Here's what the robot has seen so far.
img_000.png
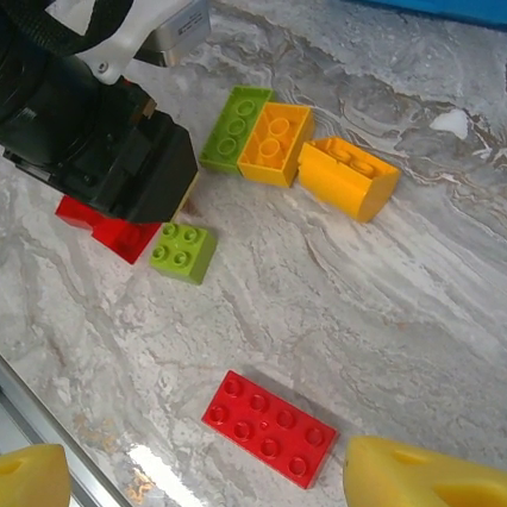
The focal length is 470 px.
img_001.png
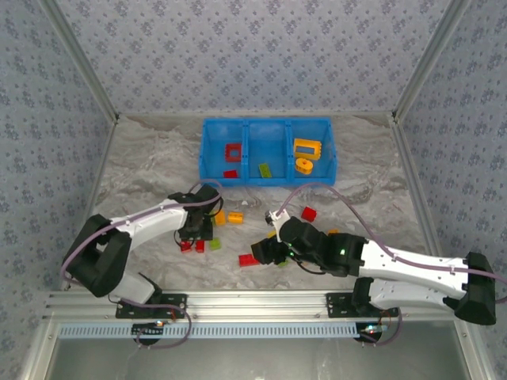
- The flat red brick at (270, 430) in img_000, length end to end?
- Around 2.5 inches
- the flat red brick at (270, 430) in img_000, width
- Around 1.2 inches
